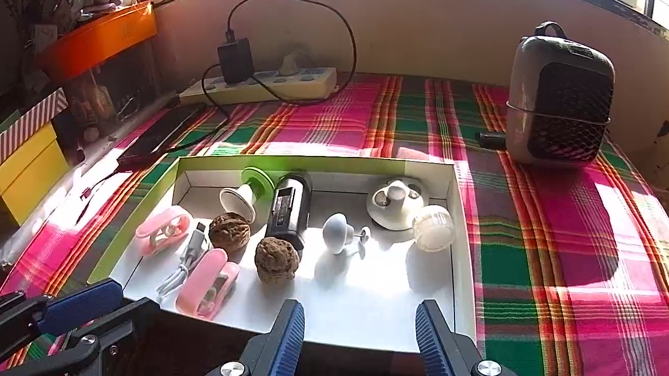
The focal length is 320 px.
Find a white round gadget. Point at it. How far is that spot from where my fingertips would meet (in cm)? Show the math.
Where the fingertips would meet: pixel (359, 316), depth: about 12.9 cm
White round gadget: pixel (394, 203), depth: about 22.1 cm
Ahead = object depth - fingertip depth = 22.1 - 12.9 = 9.2 cm
Right of the fingertips: about 2.6 cm
Down from the fingertips: about -5.5 cm
Distance = sqrt(ahead^2 + right^2 + down^2) = sqrt(9.2^2 + 2.6^2 + (-5.5)^2) = 11.0 cm
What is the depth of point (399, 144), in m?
0.31
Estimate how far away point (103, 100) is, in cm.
38.9
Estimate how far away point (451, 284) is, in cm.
19.2
